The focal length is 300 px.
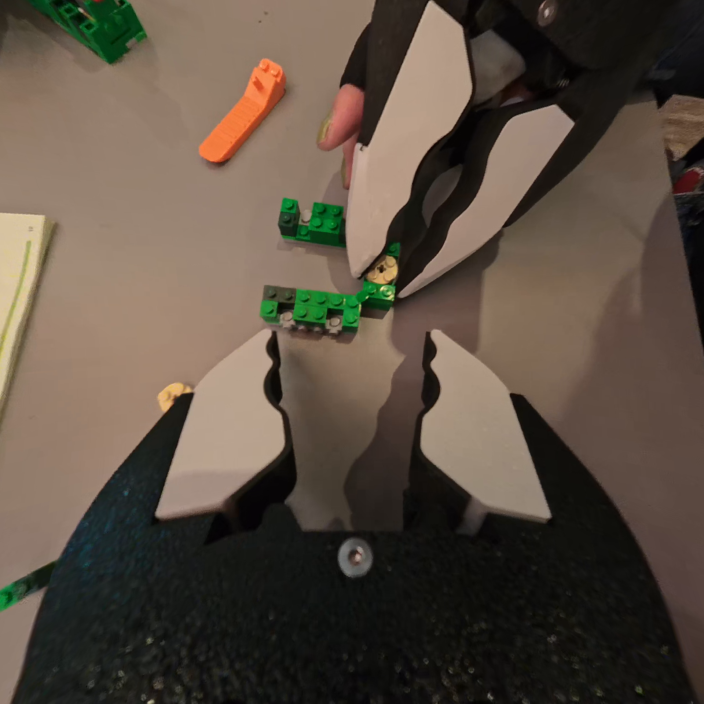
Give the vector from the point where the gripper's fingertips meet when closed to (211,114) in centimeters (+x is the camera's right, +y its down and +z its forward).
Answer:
(-8.7, -13.8, 3.9)

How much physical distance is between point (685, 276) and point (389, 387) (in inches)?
7.30

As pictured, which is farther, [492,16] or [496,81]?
[496,81]

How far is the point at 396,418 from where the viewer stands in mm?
151

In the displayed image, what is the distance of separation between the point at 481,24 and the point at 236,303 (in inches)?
5.71

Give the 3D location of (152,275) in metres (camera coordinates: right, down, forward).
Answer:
(-0.109, -0.042, 0.161)

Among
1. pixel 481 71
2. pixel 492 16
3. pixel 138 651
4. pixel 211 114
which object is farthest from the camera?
pixel 211 114

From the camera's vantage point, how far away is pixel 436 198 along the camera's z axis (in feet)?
0.580

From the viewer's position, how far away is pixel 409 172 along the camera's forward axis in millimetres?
115

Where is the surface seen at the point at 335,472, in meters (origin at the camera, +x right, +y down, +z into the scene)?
(-0.008, 0.059, 0.145)

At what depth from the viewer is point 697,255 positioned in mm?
196

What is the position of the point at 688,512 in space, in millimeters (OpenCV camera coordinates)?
(165, 79, 145)

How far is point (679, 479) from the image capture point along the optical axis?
14.8cm

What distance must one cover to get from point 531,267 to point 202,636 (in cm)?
20.0

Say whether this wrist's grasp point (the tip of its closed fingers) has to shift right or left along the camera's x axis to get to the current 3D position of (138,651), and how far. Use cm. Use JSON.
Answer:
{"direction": "left", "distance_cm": 2.9}

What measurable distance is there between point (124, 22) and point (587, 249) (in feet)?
1.017

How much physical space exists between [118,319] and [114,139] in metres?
0.114

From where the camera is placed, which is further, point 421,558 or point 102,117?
point 102,117

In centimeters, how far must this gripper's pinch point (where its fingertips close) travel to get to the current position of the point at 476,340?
6.9

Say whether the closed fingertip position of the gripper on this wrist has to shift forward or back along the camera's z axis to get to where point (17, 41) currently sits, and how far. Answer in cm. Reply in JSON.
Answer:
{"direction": "forward", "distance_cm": 4.4}

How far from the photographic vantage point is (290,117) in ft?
0.605

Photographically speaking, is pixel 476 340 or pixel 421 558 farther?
pixel 476 340

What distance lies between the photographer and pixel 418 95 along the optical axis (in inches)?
3.99

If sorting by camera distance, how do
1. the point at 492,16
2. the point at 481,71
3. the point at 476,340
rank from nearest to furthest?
the point at 492,16, the point at 481,71, the point at 476,340

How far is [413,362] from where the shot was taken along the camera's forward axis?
0.515 ft

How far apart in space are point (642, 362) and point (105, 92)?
1.158ft

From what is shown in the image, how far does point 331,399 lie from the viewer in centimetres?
15.2
